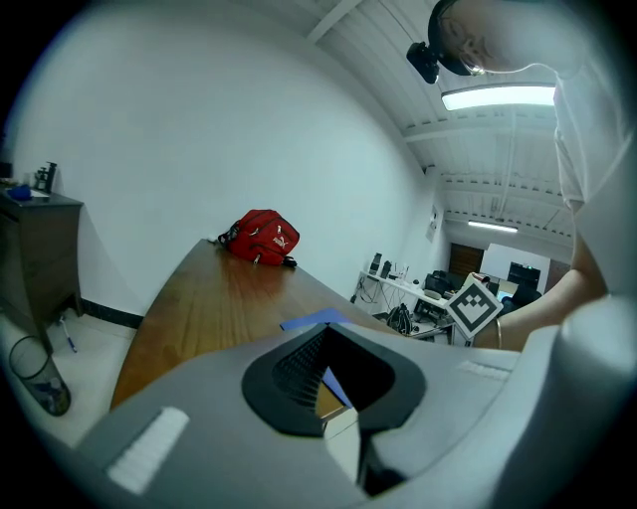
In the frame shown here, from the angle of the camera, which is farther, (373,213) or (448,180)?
(448,180)

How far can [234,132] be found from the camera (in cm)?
68.3

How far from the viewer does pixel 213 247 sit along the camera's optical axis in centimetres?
70.8

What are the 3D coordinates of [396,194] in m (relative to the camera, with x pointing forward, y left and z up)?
(1.742, -0.969, 0.760)

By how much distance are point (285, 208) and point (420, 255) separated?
7.328 feet

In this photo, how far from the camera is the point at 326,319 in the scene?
38.3 centimetres

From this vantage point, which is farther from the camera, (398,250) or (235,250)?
(398,250)

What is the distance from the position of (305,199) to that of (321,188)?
0.18 meters

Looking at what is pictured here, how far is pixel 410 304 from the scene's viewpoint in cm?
268.2

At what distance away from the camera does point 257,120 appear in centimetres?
72.8

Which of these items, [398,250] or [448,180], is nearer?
[398,250]

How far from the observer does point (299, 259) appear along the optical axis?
45.82 inches

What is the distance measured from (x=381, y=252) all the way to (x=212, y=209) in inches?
69.57

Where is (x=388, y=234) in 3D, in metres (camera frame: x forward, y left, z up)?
(1.819, -0.862, 0.247)

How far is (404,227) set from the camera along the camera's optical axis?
2.04m

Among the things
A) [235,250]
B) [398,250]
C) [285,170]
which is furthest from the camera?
[398,250]

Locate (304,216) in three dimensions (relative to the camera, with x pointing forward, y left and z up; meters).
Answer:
(1.098, 0.127, 0.278)

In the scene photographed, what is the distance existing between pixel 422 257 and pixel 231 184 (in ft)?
9.02

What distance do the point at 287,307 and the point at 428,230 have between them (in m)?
2.65

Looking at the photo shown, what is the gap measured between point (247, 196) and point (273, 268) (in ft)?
1.64

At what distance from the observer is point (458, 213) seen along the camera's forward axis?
10.478ft

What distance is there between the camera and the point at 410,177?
1882mm

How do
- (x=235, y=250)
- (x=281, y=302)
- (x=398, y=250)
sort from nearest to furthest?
(x=281, y=302) → (x=235, y=250) → (x=398, y=250)
